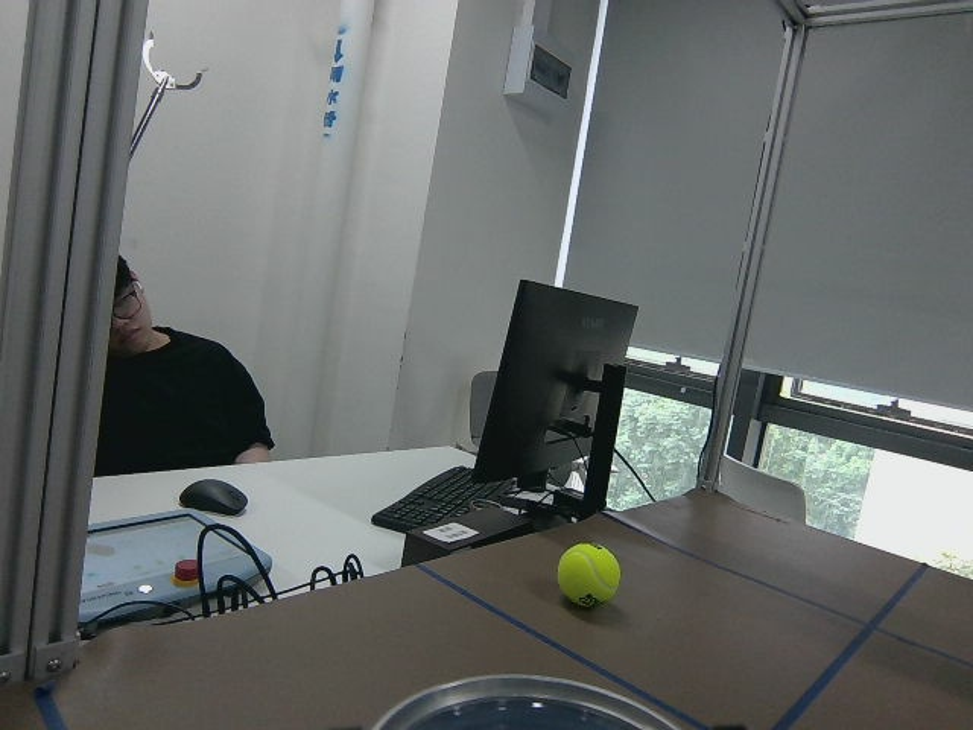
**Suppose a laser rangefinder on the camera measures both. Which reflection returns later, the tennis ball or the monitor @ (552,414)?**
The monitor.

**Compared with the tennis ball, does the monitor need the focus ring turned more toward minimum focus?**
No.

**In OpenGL-style texture coordinates with v = 0 at the bottom of the image, which has the greater v, the monitor or the tennis ball?**
The monitor.

**A caption banner slides in from one edge of the photo. From which edge, top or bottom, must it come to cover the tennis ball before the monitor?**
Bottom.

